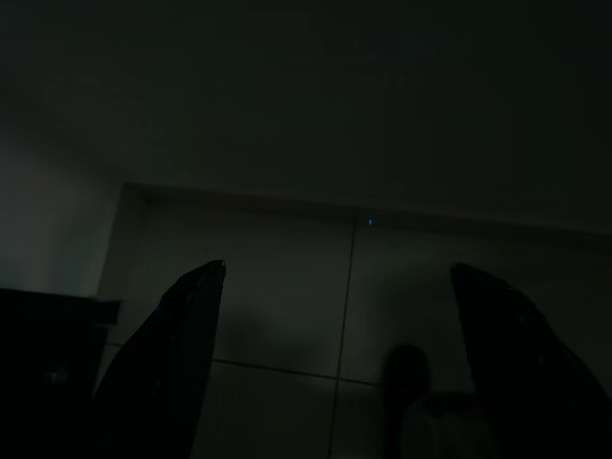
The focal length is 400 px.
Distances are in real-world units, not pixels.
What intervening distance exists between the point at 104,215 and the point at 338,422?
0.474 meters

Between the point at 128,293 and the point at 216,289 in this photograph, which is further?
the point at 128,293

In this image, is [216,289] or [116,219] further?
[116,219]

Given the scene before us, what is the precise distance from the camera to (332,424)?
61.3 cm

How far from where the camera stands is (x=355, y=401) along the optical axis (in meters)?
0.616

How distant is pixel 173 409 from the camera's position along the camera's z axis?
2.84 inches

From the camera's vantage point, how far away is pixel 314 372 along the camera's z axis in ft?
2.064

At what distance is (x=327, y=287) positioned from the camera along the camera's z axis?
2.172 feet

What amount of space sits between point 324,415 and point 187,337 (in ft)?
1.984

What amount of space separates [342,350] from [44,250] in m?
0.440

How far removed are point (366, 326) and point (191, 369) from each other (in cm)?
58.9

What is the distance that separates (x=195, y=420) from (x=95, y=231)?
0.552 metres

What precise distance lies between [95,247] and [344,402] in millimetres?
443

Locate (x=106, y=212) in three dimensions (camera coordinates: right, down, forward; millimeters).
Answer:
(-296, -25, 582)

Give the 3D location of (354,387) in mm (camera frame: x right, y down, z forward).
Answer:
(78, 250, 621)

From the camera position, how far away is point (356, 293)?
656 mm

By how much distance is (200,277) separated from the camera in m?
0.093

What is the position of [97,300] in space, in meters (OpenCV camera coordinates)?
(-0.309, 0.105, 0.582)

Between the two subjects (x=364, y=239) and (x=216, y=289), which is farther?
(x=364, y=239)

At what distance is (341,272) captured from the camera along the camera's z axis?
2.189 feet

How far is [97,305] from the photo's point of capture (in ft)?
1.822
